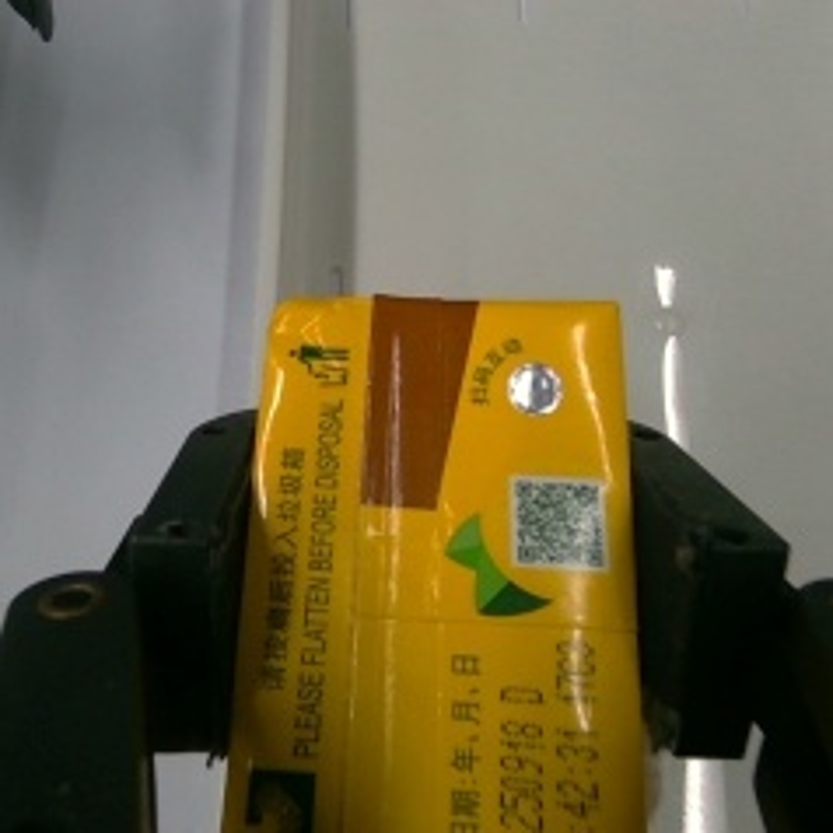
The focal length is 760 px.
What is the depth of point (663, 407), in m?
0.194
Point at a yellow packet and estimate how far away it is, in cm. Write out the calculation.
Location: (435, 691)
Edges: (246, 565), (631, 565)
Size in pixels = 631 − 246 = 385 px
Actual size ≈ 4.0 cm
Depth = focal length × actual size / size in pixels = 760 × 4.0 / 385 = 7.9 cm
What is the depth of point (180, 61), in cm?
24.1
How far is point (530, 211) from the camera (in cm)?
21.6
